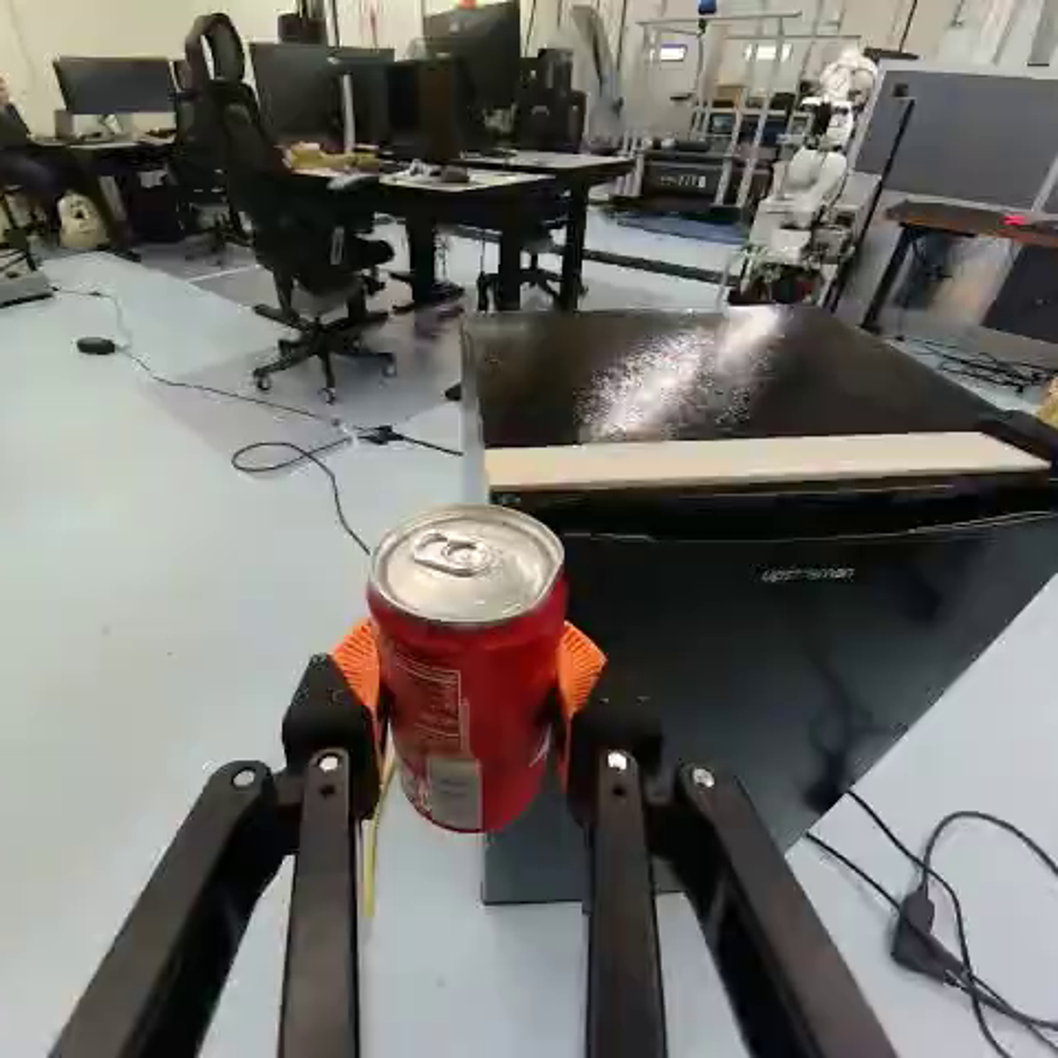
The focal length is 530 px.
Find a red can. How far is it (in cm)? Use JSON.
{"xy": [466, 594], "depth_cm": 13.6}
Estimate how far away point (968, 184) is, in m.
2.432
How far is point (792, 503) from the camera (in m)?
0.386
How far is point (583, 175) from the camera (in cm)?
184.1
